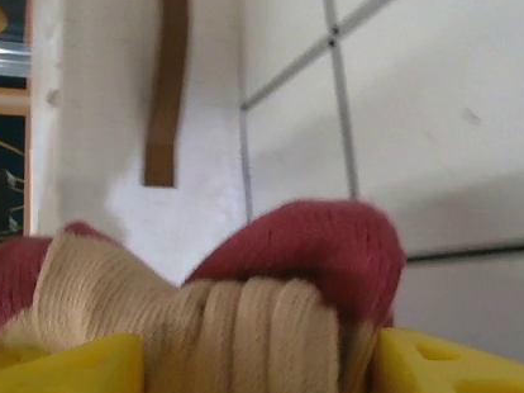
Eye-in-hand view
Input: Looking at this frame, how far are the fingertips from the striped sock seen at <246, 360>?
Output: 1.1 cm
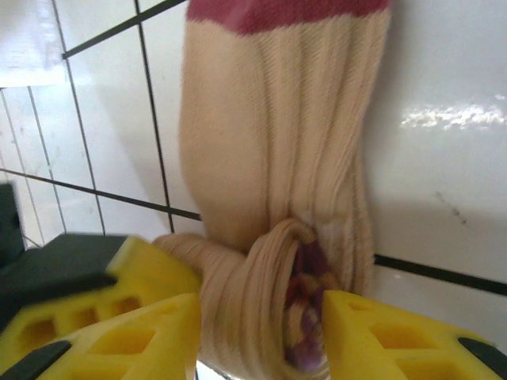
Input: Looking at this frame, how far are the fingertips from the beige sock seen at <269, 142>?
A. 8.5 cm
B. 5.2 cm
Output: B
